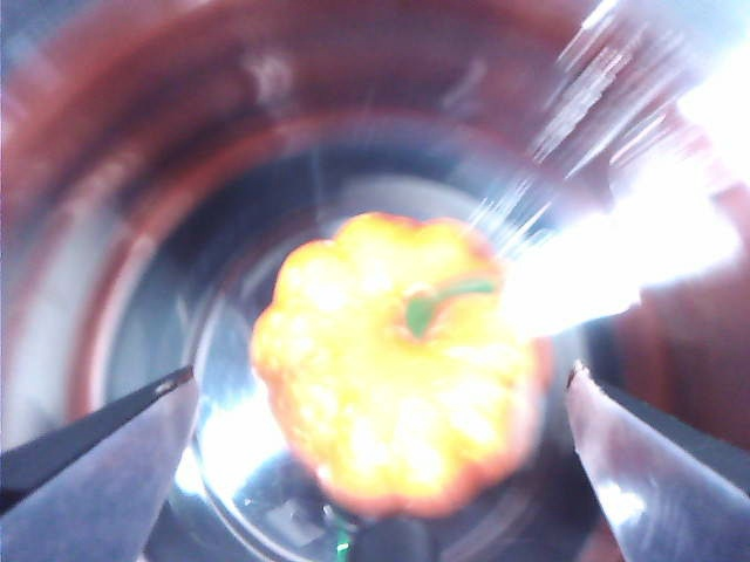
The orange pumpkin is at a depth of 13 centimetres.
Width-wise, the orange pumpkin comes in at 7 centimetres.
